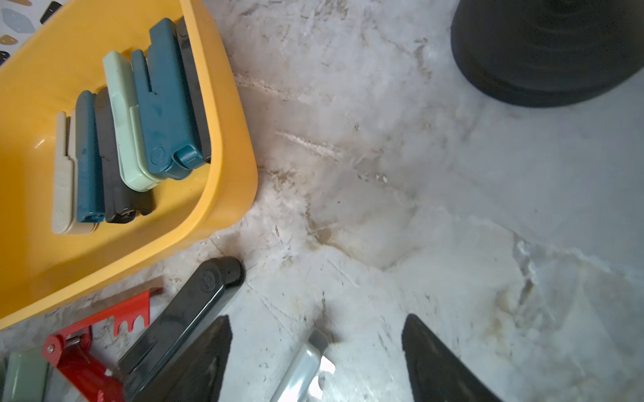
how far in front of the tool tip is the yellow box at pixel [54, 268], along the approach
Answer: approximately 14.6 cm
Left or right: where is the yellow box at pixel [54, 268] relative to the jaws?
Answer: left
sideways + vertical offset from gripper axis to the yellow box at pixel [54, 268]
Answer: left by 32.4 cm, then down by 10.6 cm
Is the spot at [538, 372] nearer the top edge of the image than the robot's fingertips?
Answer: no
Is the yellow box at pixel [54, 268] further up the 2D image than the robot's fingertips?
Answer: yes
